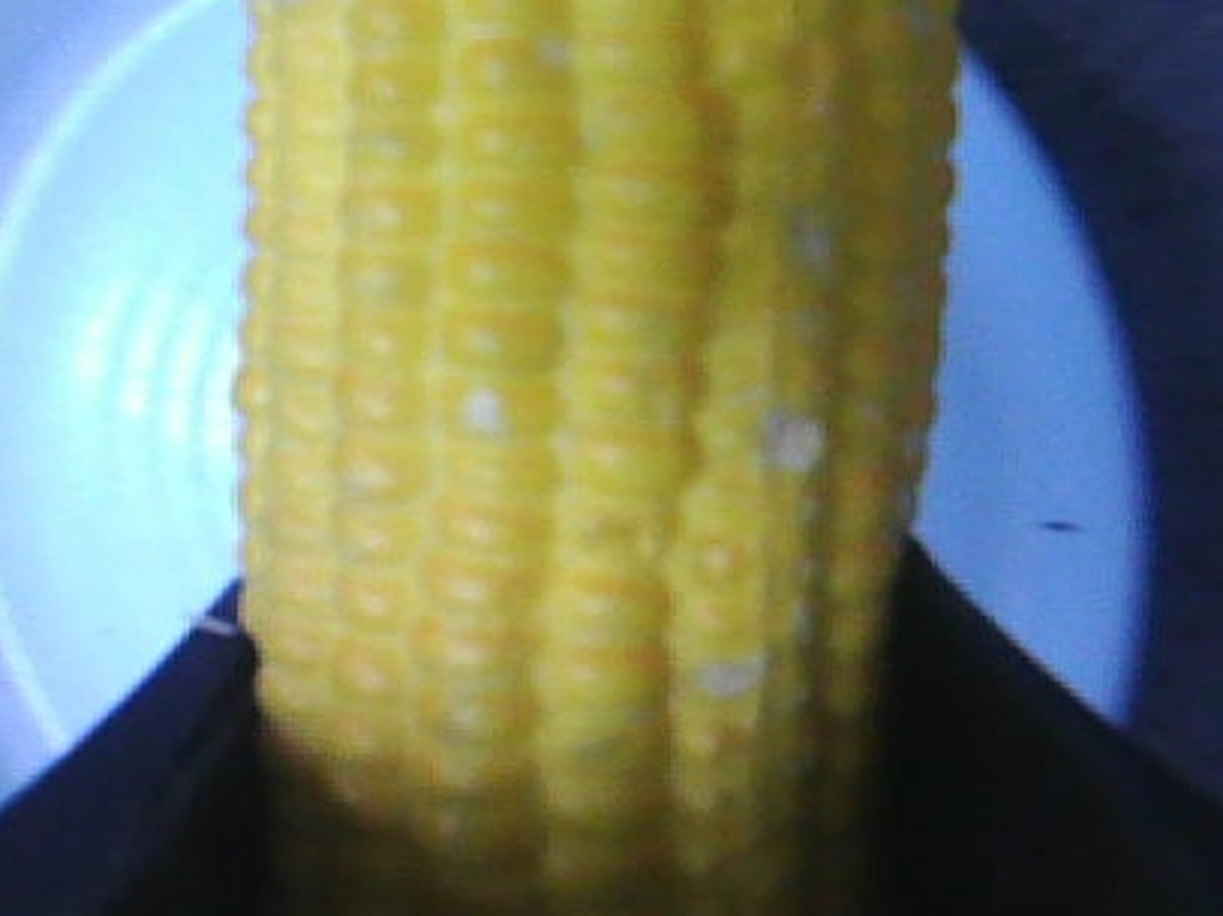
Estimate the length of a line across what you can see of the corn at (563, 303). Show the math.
True size ≈ 4.3 cm
Edges: (247, 294), (935, 315)
Apparent size = √((935 − 247)² + (315 − 294)²) = 688 px
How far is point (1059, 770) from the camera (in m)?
0.078
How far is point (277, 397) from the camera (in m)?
0.089
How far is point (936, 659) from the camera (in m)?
0.089
